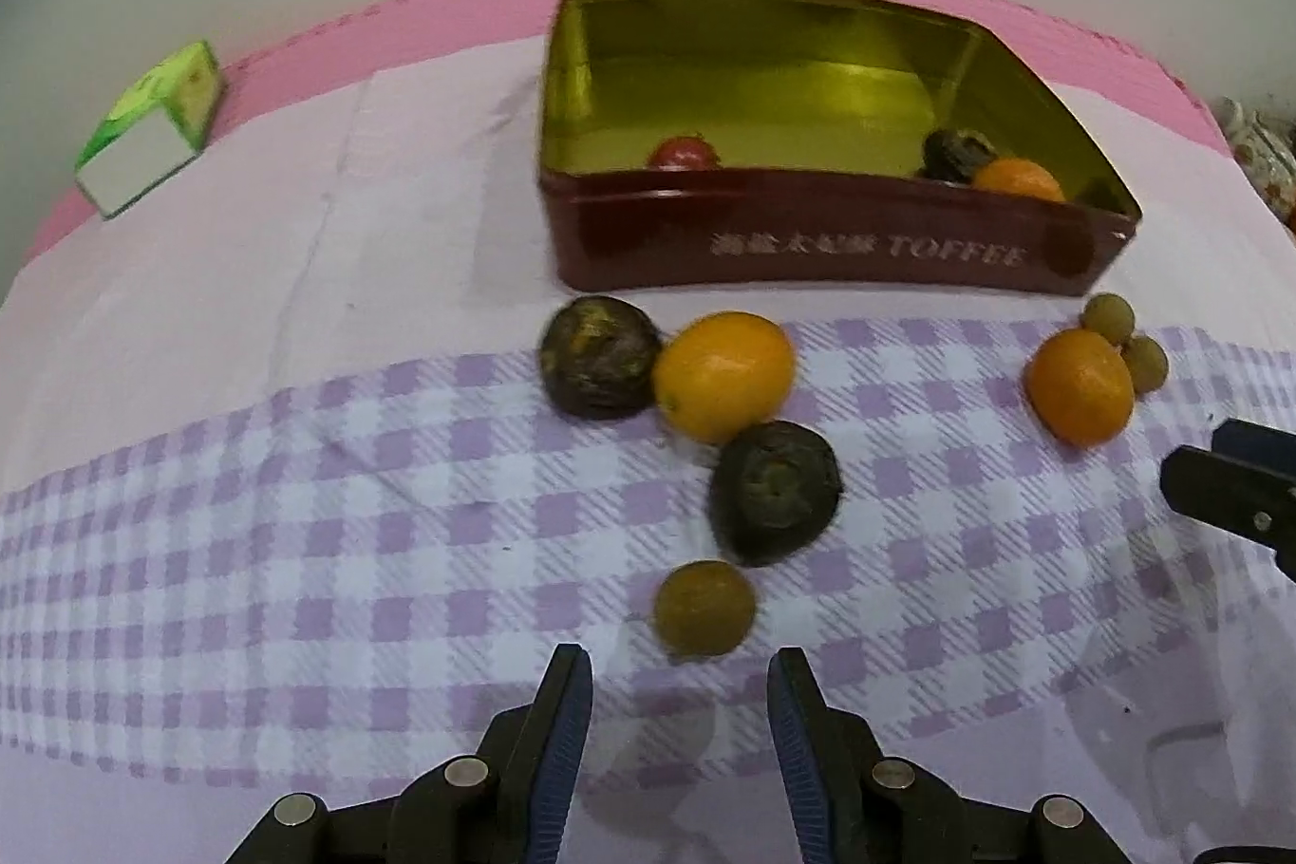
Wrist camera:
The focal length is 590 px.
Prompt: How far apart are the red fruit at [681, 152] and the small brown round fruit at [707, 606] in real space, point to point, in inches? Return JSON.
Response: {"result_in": 6.3}

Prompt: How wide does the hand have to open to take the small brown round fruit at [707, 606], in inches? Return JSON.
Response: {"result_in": 1.0}

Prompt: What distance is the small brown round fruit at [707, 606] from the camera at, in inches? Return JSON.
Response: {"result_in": 5.5}

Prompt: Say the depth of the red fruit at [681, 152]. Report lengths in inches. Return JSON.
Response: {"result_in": 7.3}

